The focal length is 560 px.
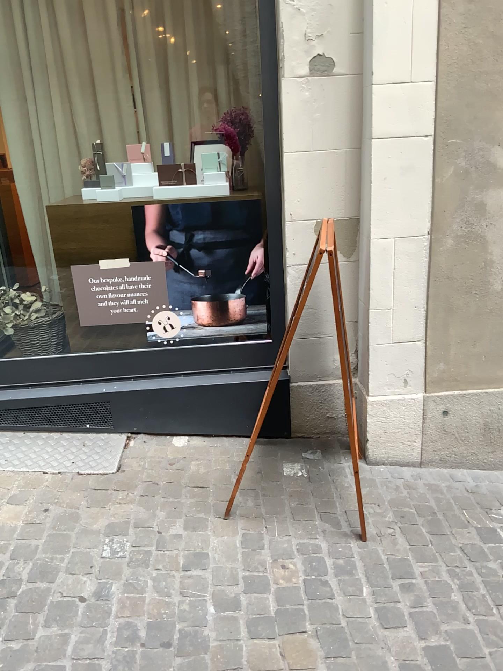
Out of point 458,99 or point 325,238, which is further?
point 458,99

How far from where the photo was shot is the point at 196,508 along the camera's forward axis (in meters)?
2.31

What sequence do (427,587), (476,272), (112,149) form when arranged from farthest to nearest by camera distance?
(112,149), (476,272), (427,587)

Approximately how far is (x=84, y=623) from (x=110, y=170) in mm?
2099

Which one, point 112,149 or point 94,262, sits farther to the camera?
point 112,149

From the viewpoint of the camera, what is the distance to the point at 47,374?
2.74 m

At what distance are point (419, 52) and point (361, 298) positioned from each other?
1008 mm

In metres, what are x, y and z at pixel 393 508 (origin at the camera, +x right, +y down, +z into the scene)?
(0.61, 0.77, 2.39)

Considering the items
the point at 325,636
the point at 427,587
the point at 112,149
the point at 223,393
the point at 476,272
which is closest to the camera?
the point at 325,636

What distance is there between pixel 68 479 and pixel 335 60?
2111mm

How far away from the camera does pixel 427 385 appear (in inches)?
103

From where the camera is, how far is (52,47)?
2857mm

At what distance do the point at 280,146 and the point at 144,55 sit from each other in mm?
1019

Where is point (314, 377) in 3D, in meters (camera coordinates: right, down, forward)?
(0.32, 0.24, 2.76)

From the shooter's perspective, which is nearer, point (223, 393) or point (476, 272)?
point (476, 272)

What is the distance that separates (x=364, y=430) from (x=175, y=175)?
1563mm

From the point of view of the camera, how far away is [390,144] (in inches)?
89.3

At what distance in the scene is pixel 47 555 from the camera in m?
2.01

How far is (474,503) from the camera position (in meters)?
2.45

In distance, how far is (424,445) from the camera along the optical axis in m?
2.69

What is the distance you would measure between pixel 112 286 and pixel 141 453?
31.9 inches

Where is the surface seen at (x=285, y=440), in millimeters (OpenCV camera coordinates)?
(180, 573, 2846)

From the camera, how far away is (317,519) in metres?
2.29
